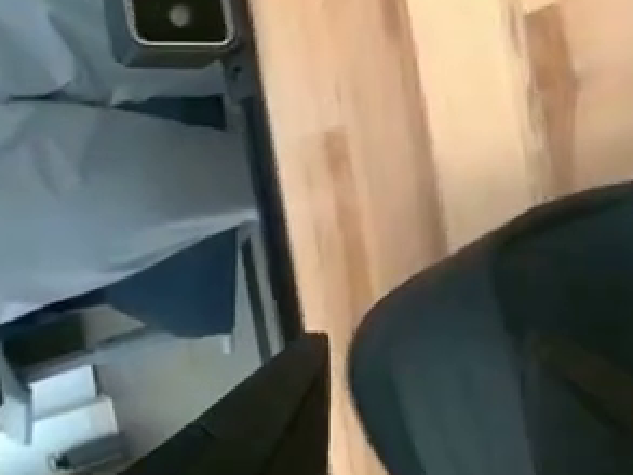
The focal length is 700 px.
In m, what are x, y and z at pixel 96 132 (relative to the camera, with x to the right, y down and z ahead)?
(-0.205, -0.098, 0.673)

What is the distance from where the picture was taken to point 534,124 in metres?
0.197

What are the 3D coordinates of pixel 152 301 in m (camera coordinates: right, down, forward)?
(-0.242, 0.095, 1.064)

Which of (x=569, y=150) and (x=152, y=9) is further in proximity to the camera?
(x=152, y=9)

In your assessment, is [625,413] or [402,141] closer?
[625,413]

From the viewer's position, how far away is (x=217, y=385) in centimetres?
228.0

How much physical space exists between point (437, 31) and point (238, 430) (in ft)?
0.587

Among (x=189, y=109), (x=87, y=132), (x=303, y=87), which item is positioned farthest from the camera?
(x=189, y=109)

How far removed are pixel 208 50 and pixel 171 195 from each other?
0.444 m

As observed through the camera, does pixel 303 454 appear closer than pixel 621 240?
Yes

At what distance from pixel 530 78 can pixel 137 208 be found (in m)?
0.554

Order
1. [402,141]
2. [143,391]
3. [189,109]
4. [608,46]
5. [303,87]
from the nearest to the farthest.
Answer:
[608,46] < [402,141] < [303,87] < [189,109] < [143,391]

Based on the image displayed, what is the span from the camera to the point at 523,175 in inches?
7.99

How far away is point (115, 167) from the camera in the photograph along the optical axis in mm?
683

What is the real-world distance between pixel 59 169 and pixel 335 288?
0.439m

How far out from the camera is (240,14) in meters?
0.304

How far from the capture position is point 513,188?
20.7cm

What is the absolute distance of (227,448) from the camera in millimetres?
69

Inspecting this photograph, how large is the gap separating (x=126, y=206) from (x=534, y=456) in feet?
2.078

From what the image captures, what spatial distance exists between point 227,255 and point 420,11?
916 mm

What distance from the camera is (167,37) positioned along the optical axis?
0.289 metres

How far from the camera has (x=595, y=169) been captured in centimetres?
18.4

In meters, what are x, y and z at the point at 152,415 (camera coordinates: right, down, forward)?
(-0.636, 0.697, 2.793)
